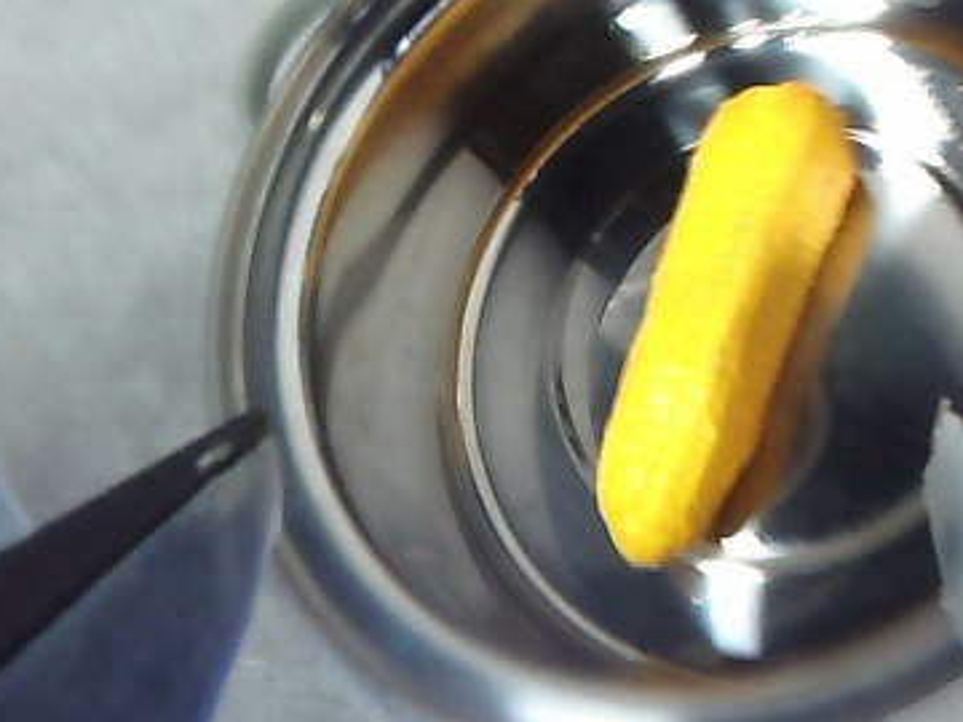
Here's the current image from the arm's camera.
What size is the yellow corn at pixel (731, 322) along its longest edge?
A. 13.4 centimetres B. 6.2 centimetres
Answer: A. 13.4 centimetres
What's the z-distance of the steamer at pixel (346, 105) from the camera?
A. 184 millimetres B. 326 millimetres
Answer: B. 326 millimetres
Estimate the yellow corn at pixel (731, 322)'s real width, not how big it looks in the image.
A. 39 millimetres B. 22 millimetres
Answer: A. 39 millimetres
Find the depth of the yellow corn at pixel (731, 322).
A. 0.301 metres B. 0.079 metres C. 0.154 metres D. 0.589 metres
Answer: A. 0.301 metres
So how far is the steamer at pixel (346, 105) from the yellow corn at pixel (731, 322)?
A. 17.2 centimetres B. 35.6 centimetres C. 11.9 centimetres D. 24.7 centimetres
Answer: C. 11.9 centimetres
